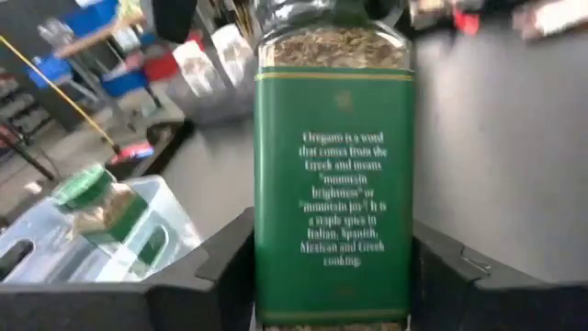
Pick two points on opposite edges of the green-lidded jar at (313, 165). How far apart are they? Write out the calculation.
Actual size: about 4.0 cm
Edge pixels: (255, 165), (412, 165)
Size in pixels = 412 - 255 = 157 px
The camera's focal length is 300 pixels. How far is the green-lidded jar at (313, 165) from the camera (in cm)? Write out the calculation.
Depth = focal length * actual size / size in pixels = 300 * 4.0 / 157 = 7.6 cm
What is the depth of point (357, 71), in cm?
7.4
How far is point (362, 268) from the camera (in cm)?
7.6
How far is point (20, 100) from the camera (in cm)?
463.3
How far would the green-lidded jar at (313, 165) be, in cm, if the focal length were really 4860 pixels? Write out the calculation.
Depth = focal length * actual size / size in pixels = 4860 * 4.0 / 157 = 123.8 cm
